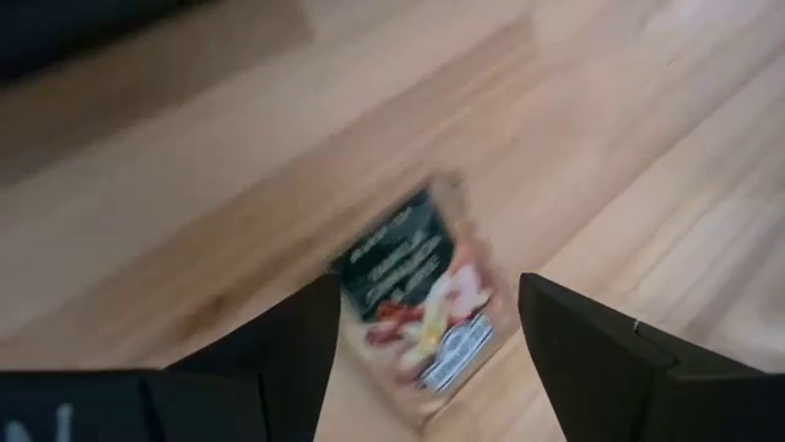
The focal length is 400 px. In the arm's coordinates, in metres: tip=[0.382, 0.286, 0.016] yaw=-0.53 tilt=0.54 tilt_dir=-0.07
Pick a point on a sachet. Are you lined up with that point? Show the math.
Sachet: pixel (417, 313)
Where the gripper would land: (398, 277)
Offset right in the picture ≈ 0.009 m
Offset up in the picture ≈ -0.013 m
Picture right, in the arm's axes = (cos(yaw), sin(yaw)) = (cos(-0.53), sin(-0.53)) = (0.863, -0.506)
Picture up, in the arm's axes = (-sin(yaw), cos(yaw)) = (0.506, 0.863)
Move = offset right * picture right + offset up * picture up = 0.009 * (0.863, -0.506) + (-0.013) * (0.506, 0.863) = (0.001, -0.016) m
New position = tip + move = (0.382, 0.286) + (0.001, -0.016) = (0.383, 0.270) m
Distance to move = sqrt(0.001^2 + (-0.016)^2) = 0.016 m
Lined up (within 0.02 m)? 0.016 < 0.02, so yes
